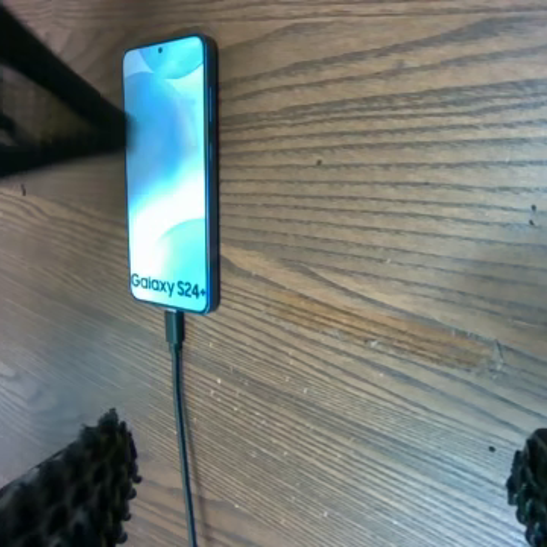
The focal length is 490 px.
[request] How big is the sideways gap from the hand to the phone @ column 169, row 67, and which way?
[reply] From here, 9.9 centimeters to the left.
[request] Suppose you drive the end effector forward by 10 centimeters. Would you still come up short of the phone?
[reply] yes
